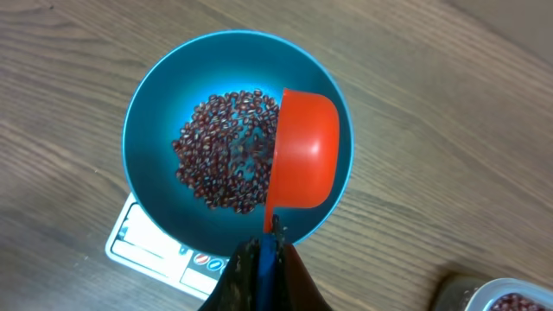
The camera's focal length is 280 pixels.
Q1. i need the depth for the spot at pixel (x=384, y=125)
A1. 0.327 meters

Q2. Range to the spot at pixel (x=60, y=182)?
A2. 0.283 meters

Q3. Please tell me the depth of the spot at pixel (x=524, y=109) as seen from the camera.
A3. 0.350 meters

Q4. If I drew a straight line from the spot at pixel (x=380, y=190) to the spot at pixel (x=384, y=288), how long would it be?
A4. 0.110 meters

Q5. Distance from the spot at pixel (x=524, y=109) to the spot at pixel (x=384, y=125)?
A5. 0.191 meters

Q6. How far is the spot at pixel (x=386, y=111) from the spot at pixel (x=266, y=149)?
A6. 0.160 meters

